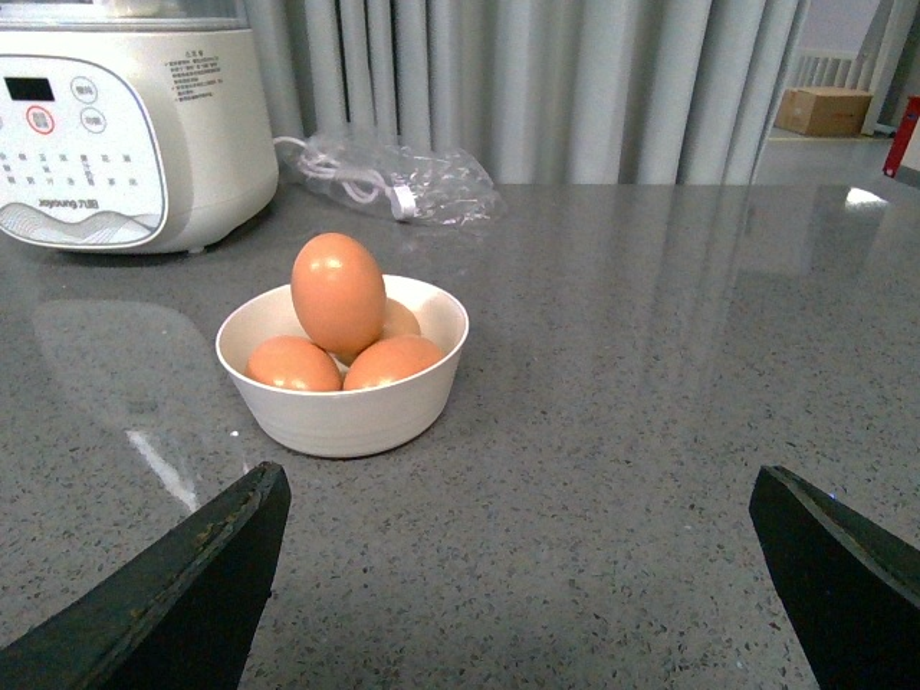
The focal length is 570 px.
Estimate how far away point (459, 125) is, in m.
0.659
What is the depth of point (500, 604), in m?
0.199
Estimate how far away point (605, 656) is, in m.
0.183
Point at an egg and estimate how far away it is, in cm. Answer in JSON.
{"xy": [289, 362], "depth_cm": 25.4}
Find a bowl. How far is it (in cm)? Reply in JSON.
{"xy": [371, 420], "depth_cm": 24.1}
